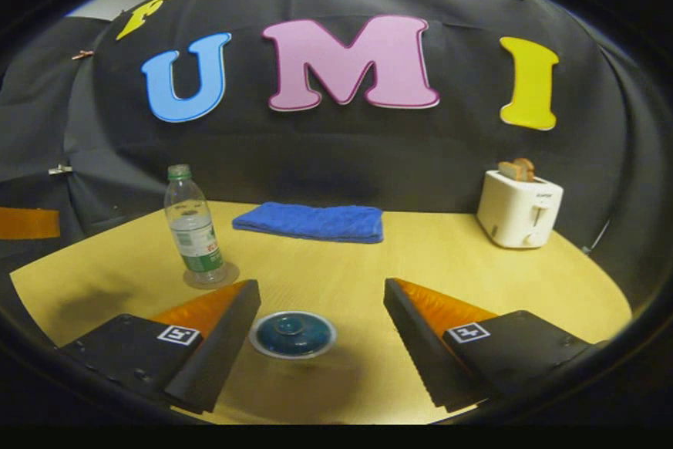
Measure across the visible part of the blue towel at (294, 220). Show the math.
True span ≈ 34.2 cm
Edge pixels: (234, 218), (382, 225)
Apparent span = sqrt((382 - 234)^2 + (225 - 218)^2) = 148 px
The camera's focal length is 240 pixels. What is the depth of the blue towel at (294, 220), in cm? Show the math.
Distance from the camera = focal length * true span / apparent span = 240 * 34.2 / 148 = 55.5 cm
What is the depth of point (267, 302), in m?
0.30
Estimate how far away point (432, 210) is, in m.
0.56
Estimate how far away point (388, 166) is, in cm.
51.7
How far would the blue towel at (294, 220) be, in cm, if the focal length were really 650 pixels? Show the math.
Distance from the camera = focal length * true span / apparent span = 650 * 34.2 / 148 = 150.2 cm
